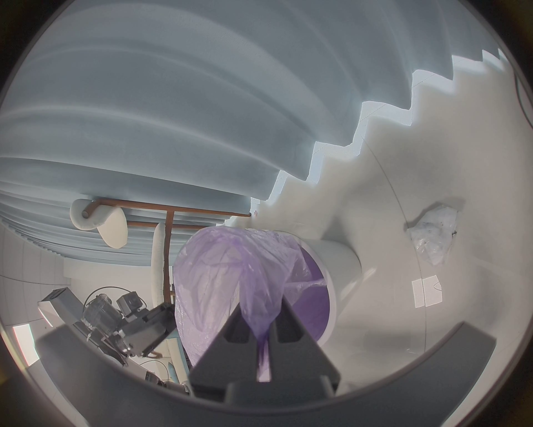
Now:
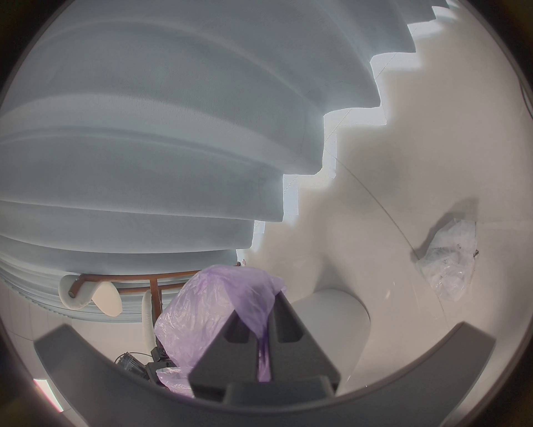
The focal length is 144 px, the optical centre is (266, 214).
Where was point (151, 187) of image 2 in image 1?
[216, 116]
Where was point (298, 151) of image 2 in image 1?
[338, 122]
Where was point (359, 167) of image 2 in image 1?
[380, 150]
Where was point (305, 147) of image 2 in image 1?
[344, 122]
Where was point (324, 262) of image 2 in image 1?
[334, 219]
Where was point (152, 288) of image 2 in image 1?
[168, 219]
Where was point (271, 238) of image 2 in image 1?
[290, 193]
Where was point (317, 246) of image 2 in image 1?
[330, 205]
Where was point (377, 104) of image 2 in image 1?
[407, 108]
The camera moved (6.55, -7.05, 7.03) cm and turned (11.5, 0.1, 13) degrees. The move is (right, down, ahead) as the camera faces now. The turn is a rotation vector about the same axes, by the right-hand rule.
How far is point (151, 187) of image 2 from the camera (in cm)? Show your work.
In image 1: (216, 116)
Lens distortion: too large to triangulate
Depth by eye ≈ 21.5 cm
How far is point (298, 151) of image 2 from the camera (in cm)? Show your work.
In image 1: (338, 122)
Lens distortion: too large to triangulate
Depth by eye ≈ 25.6 cm
